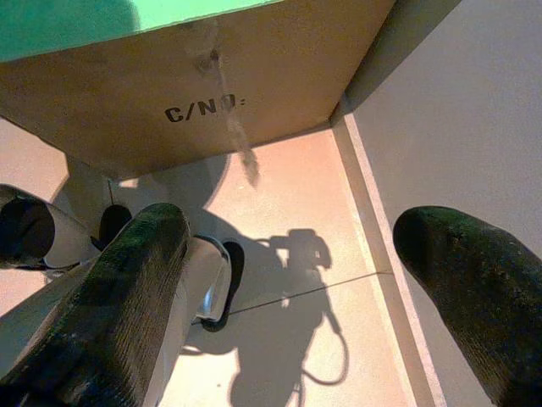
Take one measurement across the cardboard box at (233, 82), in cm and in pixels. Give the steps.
Actual size: about 44.7 cm
Opposite edges: (26, 128), (364, 54)
Size in the image = sqrt((364 - 26)^2 + (128 - 54)^2) = 346 px
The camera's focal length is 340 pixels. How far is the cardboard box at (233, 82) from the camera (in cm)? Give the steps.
Depth = focal length * actual size / size in the image = 340 * 44.7 / 346 = 43.9 cm
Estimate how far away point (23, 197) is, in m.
0.394
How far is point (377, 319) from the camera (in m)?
0.683
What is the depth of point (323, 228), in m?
0.711
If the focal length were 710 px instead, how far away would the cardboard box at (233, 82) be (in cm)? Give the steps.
Depth = focal length * actual size / size in the image = 710 * 44.7 / 346 = 91.7 cm
